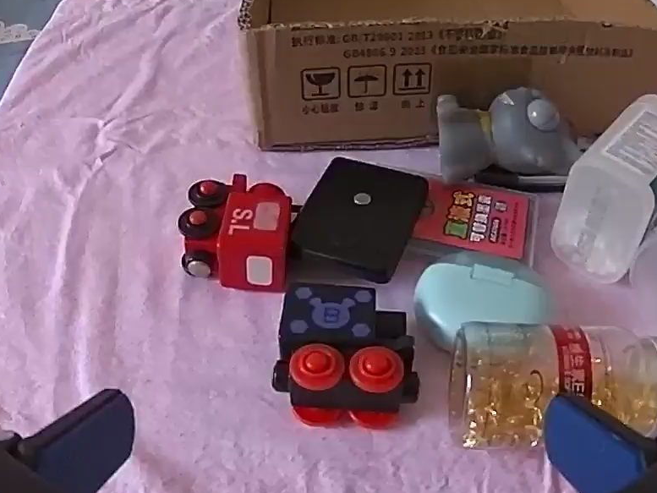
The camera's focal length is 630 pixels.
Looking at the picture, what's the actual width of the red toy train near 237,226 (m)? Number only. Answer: 0.049
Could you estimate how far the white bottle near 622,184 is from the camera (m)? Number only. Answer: 0.245
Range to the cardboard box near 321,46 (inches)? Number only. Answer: 12.0
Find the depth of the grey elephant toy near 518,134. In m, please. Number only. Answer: 0.291
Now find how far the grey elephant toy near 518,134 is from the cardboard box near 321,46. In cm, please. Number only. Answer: 10.6
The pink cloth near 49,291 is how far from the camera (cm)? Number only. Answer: 27.8
